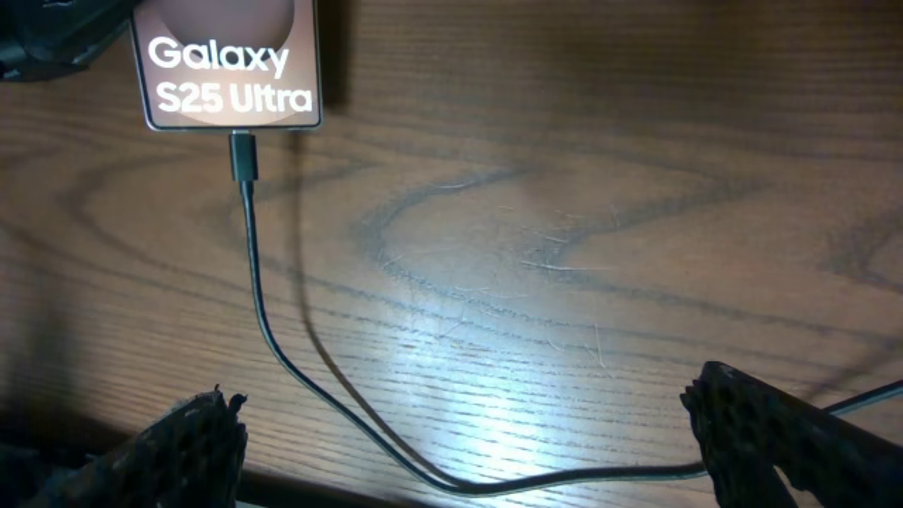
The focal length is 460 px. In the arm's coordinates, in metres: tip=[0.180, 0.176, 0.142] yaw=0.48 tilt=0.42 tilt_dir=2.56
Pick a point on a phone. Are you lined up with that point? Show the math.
Phone: pixel (227, 54)
Where the gripper would land: (509, 298)
Offset right in the image ≈ -0.121 m
Offset up in the image ≈ 0.115 m
Image right, in the arm's axes = (cos(yaw), sin(yaw)) = (cos(0.48), sin(0.48)) = (0.887, 0.462)
Image up, in the arm's axes = (-sin(yaw), cos(yaw)) = (-0.462, 0.887)
Move = offset right × image right + offset up × image up = -0.121 × (0.887, 0.462) + 0.115 × (-0.462, 0.887) = (-0.160, 0.046) m
Target = tip + move = (0.180, 0.176) + (-0.160, 0.046) = (0.020, 0.222) m
Distance to move = √((-0.160)² + 0.046²) = 0.166 m
Lined up (within 0.02 m)? 0.166 ≥ 0.02, so no
